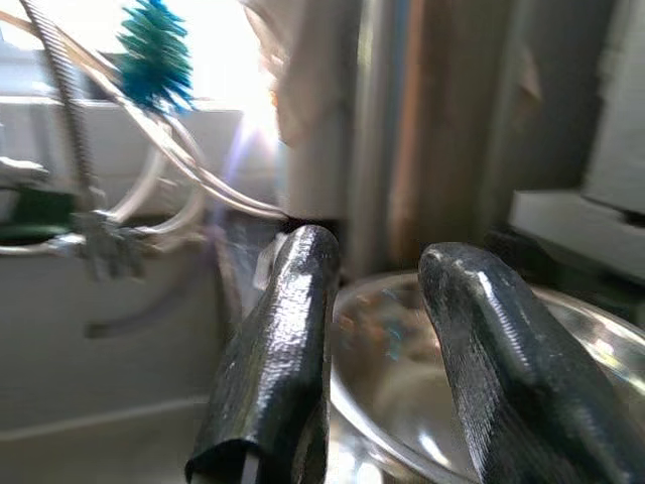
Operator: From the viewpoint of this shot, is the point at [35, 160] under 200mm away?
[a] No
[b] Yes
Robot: a
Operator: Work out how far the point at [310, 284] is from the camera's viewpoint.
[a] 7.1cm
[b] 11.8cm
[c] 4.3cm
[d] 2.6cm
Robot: a
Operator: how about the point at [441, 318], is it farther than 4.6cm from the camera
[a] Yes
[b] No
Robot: a
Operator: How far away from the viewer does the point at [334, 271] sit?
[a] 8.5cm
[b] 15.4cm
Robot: a
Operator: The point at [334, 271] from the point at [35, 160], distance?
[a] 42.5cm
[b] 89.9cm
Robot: a
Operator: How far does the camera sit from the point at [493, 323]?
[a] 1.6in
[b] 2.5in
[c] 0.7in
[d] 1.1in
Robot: b
